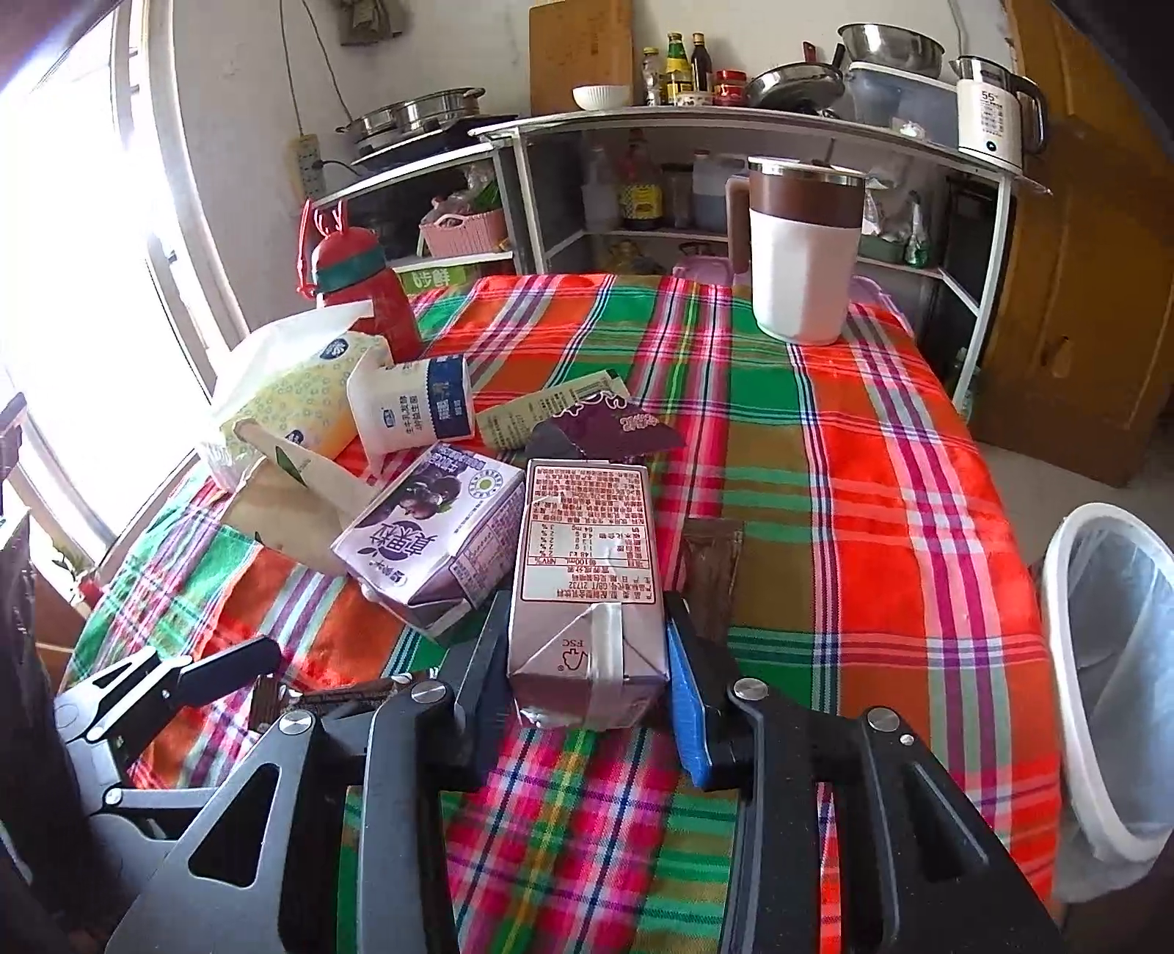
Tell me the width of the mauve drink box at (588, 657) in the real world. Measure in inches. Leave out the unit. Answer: 1.4
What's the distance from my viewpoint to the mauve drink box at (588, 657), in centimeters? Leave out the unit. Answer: 9.7
